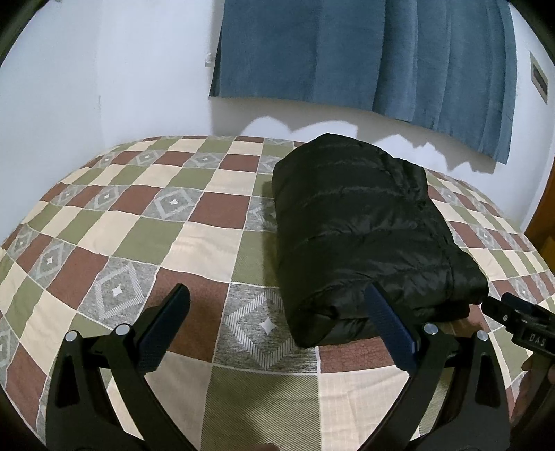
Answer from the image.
From where the picture was taken, the checked bedspread at (145, 222) is about 32.6 centimetres away.
Seen from the camera, the blue curtain at (364, 52) lies at a depth of 50.7 centimetres.
From the camera's viewpoint, the closer of point (341, 381) and the white wall at (138, 69) is point (341, 381).
In camera coordinates, the black puffer jacket at (360, 228) has a depth of 19.9 centimetres.
